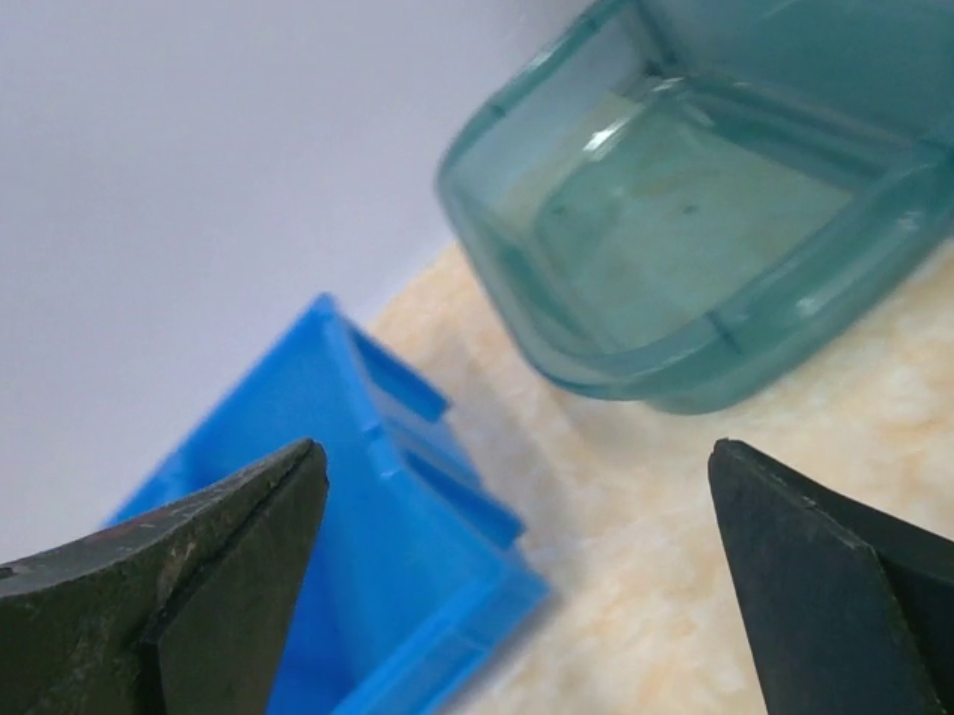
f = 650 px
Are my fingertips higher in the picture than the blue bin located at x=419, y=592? Yes.
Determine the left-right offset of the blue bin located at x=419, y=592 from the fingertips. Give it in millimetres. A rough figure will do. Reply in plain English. Approximately 65 mm to the left.
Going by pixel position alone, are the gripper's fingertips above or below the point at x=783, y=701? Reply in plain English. In the 2D image, the gripper's fingertips are above the point at x=783, y=701.
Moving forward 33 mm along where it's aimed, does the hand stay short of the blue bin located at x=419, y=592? yes
